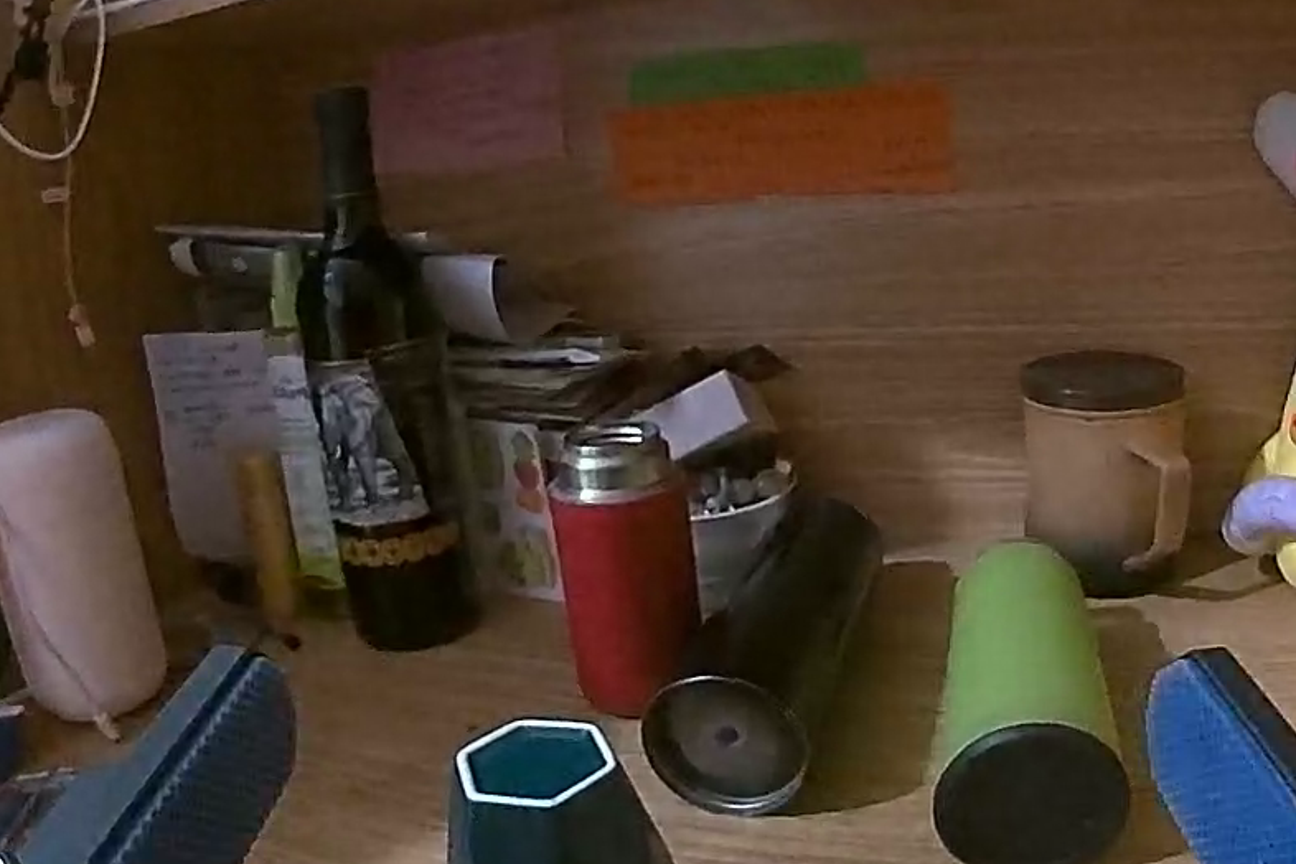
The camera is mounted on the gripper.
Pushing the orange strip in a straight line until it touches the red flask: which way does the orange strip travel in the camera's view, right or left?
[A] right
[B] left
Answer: B
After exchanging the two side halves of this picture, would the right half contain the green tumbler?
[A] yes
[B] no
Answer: B
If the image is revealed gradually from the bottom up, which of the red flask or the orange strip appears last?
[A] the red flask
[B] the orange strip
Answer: B
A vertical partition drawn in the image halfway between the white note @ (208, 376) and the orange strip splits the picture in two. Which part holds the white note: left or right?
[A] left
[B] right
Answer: A
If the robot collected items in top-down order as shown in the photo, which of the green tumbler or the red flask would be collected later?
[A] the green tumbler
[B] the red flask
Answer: A
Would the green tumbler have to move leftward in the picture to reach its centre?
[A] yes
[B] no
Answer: A
